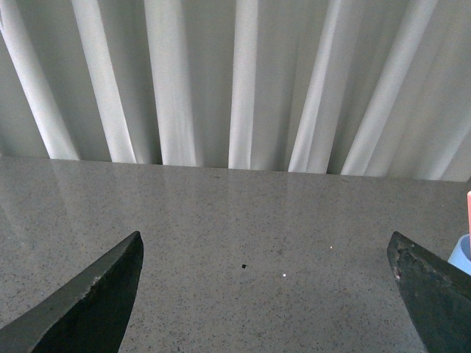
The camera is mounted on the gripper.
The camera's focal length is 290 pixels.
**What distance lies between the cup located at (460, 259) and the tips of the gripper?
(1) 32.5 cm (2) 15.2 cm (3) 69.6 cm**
(1) 32.5 cm

